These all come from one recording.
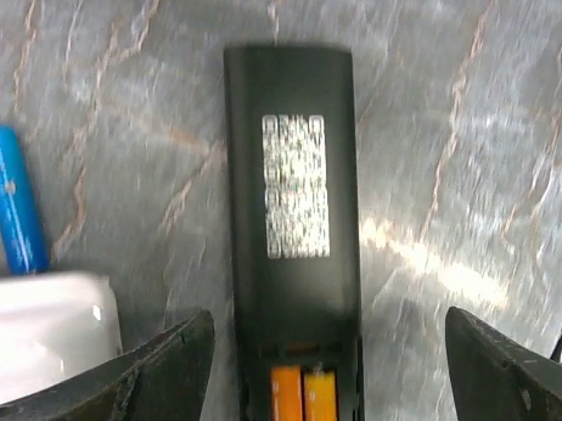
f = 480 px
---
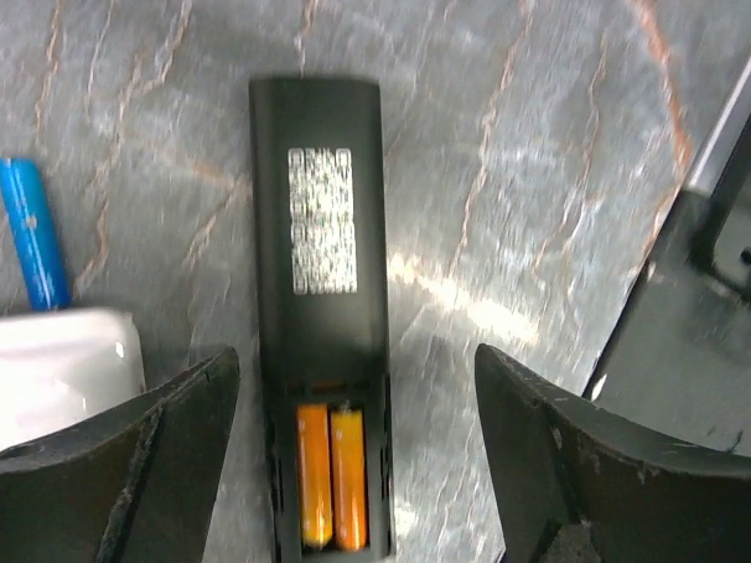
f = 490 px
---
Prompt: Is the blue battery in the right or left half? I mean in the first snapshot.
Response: left

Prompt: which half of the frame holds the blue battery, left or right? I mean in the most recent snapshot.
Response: left

